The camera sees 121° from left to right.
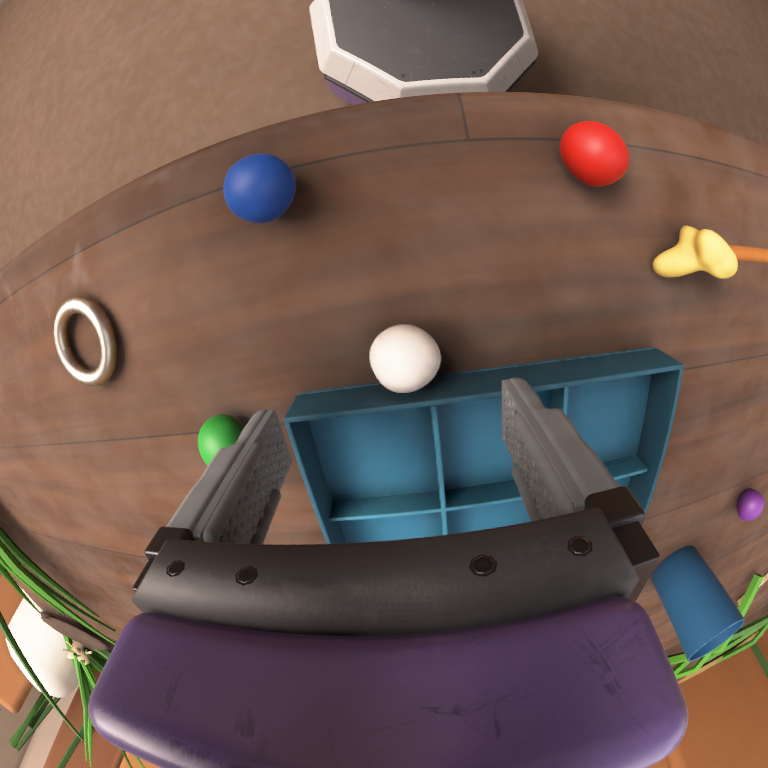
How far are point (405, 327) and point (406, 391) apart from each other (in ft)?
0.099

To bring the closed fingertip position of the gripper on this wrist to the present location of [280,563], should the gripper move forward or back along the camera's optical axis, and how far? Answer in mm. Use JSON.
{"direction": "back", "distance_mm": 91}

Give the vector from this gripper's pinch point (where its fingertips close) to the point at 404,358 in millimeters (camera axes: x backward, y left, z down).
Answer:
(-7, -6, -28)

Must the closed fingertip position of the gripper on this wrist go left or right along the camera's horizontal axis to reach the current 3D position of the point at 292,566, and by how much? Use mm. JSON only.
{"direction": "left", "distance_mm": 20}

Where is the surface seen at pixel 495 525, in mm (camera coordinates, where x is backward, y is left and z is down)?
(-237, -79, 100)

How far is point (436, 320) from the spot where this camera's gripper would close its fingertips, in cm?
6.4

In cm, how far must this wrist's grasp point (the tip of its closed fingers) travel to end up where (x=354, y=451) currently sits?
6.9

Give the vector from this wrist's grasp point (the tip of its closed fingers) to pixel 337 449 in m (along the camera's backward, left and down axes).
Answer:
(-0.062, 0.030, 0.022)

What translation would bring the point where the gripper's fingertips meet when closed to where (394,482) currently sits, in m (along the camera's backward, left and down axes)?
(-0.070, -0.004, 0.045)

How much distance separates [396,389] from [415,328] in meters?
0.030

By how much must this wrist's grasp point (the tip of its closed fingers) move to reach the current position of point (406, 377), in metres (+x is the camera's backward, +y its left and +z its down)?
(-0.009, -0.007, -0.020)

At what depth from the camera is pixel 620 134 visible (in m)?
0.135

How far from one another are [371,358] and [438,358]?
32 mm

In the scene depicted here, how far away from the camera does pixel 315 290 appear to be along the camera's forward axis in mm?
180

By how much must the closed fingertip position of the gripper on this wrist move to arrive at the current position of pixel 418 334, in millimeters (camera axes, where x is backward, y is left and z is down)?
(-10, -13, -39)

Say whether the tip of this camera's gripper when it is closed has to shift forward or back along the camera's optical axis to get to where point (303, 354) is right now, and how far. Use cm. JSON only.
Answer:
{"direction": "forward", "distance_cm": 4.2}

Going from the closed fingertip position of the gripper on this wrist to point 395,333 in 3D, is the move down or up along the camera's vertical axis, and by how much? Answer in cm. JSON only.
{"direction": "up", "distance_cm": 4.0}

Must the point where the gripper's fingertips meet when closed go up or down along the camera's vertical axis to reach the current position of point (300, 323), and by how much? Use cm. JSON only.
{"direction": "up", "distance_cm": 4.9}

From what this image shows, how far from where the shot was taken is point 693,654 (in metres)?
0.176

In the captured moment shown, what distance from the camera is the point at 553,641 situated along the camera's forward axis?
3.8 cm
